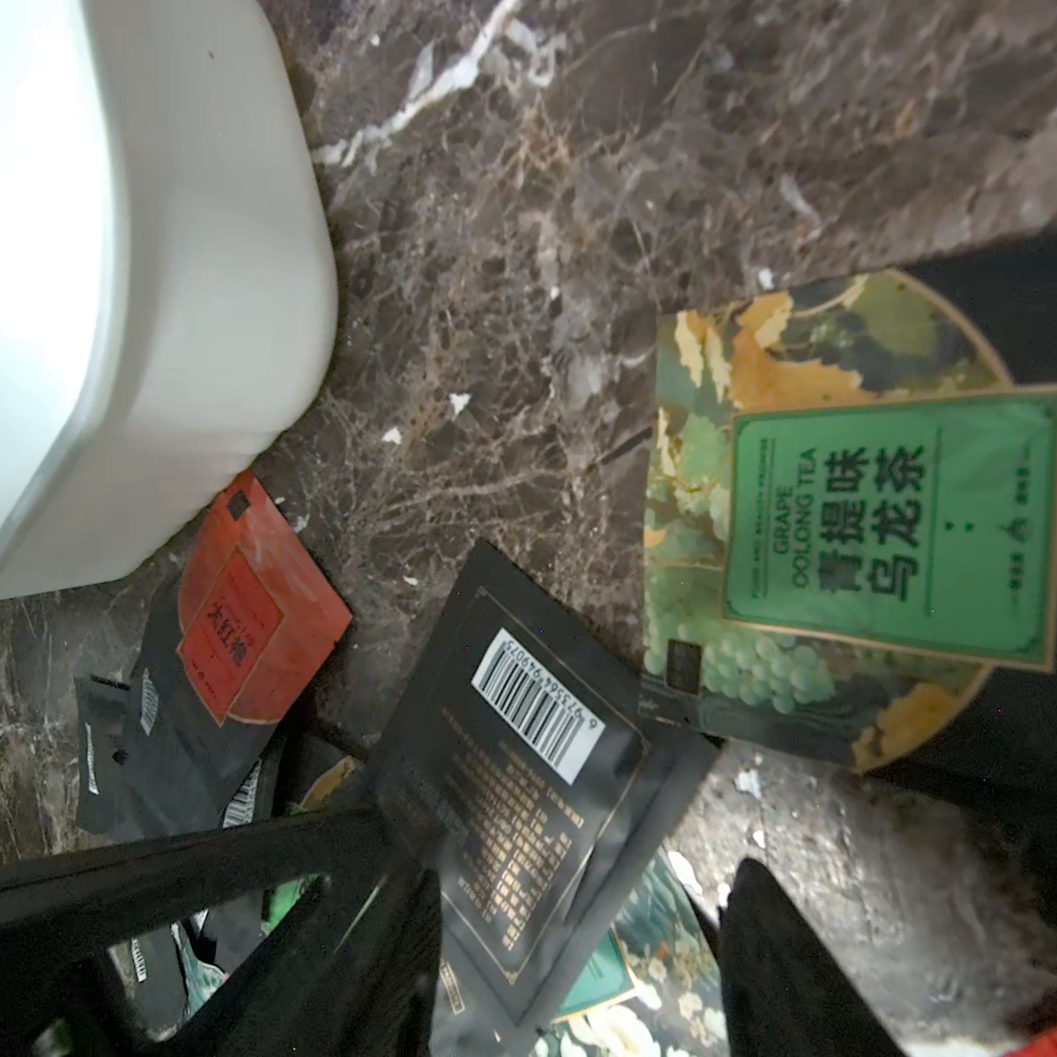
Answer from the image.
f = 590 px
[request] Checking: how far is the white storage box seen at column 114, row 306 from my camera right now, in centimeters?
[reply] About 12.6 cm.
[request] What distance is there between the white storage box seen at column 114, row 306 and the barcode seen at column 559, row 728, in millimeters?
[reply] They're about 131 mm apart.
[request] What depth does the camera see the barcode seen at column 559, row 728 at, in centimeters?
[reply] Looks like 14.5 cm.
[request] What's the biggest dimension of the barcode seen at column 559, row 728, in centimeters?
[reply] My estimate is 3.7 cm.
